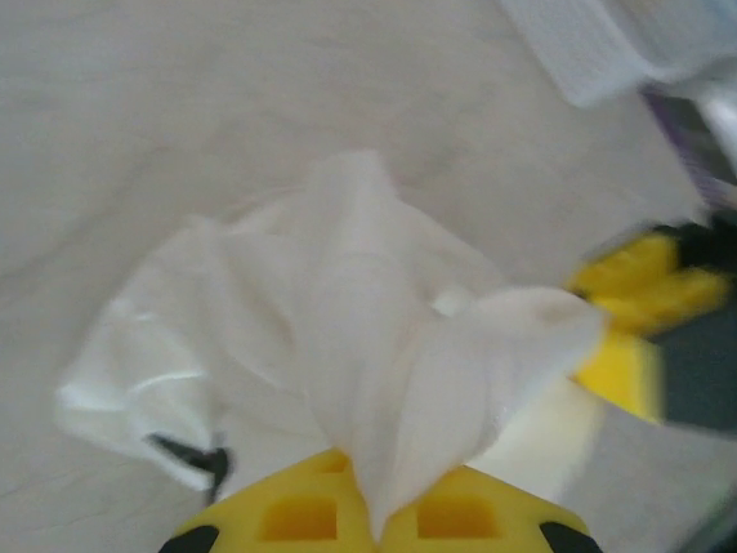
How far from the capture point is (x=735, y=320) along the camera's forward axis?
0.16 meters

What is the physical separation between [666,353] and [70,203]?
339 mm

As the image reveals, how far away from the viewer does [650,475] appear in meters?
0.42

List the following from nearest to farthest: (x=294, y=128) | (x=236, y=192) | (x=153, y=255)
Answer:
(x=153, y=255) → (x=236, y=192) → (x=294, y=128)

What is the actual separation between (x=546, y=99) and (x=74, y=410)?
523 millimetres

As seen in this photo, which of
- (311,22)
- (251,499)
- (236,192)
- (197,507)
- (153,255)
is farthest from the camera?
(311,22)

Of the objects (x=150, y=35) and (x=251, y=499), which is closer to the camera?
(x=251, y=499)

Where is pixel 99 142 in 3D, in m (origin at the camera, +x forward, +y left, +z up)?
(0.345, 0.184, 0.092)

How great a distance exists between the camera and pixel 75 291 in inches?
12.06

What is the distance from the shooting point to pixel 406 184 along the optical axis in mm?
433

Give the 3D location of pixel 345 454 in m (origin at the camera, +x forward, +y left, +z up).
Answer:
(0.084, 0.004, -0.030)

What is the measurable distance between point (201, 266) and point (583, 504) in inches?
13.15

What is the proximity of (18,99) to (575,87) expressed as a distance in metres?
0.50

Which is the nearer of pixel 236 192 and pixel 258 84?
pixel 236 192

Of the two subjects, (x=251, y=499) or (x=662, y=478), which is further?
(x=662, y=478)

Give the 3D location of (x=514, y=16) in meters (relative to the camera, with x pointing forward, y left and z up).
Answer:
(0.564, -0.164, 0.292)

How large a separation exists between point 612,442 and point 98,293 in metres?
0.41

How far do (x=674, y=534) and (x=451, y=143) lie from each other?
1.257 feet

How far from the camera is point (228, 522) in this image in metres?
0.06

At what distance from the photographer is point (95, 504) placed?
0.892 feet

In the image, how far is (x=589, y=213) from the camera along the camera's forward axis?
51.1 cm

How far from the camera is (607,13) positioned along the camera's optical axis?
0.46m

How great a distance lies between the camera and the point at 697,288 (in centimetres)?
17.8
